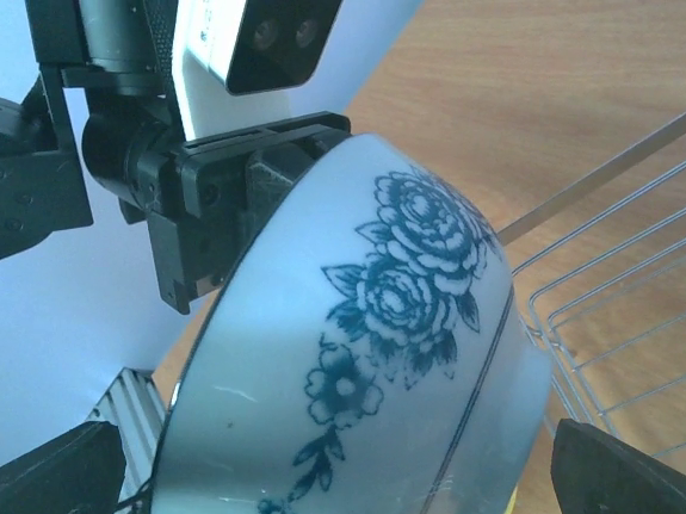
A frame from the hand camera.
To grasp the dish rack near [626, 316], the jaws have to slide right.
The gripper's remaining advance to be level with the dish rack is twenty centimetres.
